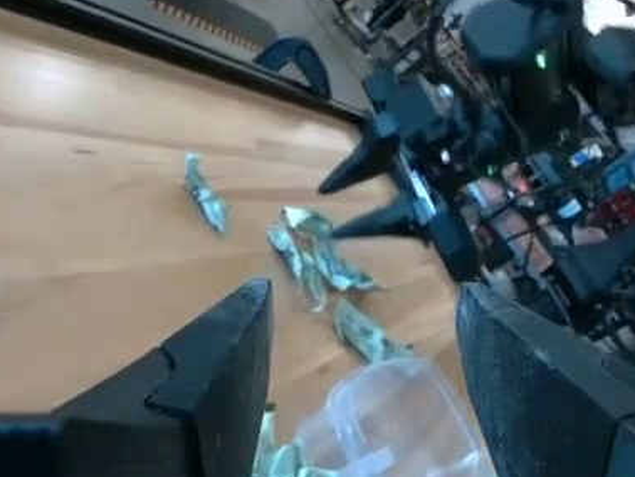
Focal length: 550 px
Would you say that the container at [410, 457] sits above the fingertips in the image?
no
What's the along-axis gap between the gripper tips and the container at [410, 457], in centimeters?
18.6 centimeters
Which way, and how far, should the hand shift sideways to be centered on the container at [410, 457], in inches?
1.9 inches right
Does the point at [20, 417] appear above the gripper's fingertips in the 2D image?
no
